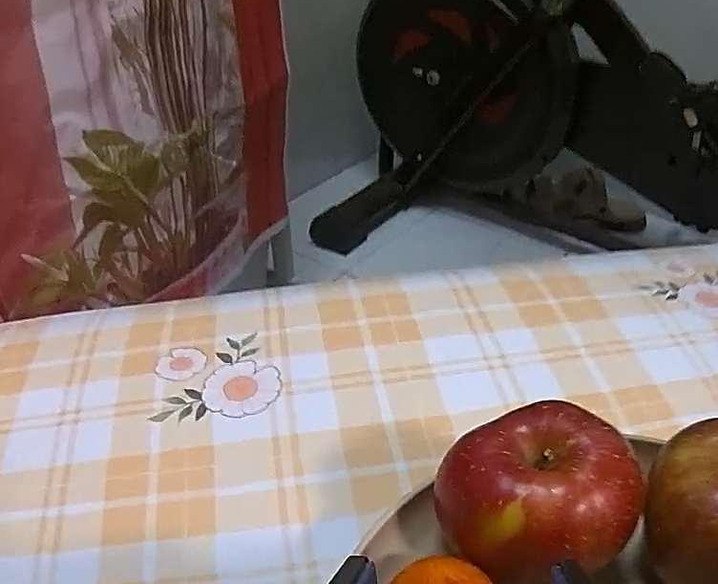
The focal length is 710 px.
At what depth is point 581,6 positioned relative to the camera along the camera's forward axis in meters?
1.084

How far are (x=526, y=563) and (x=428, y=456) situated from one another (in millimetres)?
93

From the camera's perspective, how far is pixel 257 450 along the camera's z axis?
0.301 m

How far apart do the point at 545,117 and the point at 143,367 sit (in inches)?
40.08

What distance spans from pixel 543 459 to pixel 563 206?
1206 mm

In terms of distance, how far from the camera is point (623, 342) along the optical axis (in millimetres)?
352

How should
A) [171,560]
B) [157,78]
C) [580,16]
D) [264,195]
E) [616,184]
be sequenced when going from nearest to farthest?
[171,560] < [157,78] < [264,195] < [580,16] < [616,184]

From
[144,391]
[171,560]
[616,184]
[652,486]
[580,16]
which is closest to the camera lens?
[652,486]

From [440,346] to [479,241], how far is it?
103.6 cm

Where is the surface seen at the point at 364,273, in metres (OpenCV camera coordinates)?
(0.009, -0.033, 1.287)

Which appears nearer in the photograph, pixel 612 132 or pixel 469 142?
pixel 612 132

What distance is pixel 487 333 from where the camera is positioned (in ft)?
1.192

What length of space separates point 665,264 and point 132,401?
0.319 metres

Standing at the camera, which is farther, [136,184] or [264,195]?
[264,195]

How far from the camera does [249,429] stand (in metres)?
0.312

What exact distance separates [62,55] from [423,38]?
80.4cm

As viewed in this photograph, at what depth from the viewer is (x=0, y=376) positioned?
0.351 metres

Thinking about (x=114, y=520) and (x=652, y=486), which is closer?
(x=652, y=486)

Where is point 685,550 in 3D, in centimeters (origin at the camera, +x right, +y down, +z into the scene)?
(10.3, 8.0, 19.9)

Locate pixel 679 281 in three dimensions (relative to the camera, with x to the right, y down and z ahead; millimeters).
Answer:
(190, -10, 399)

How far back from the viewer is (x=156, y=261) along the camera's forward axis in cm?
81.5

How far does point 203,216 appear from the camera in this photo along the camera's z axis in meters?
0.868

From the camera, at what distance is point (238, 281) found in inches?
38.91
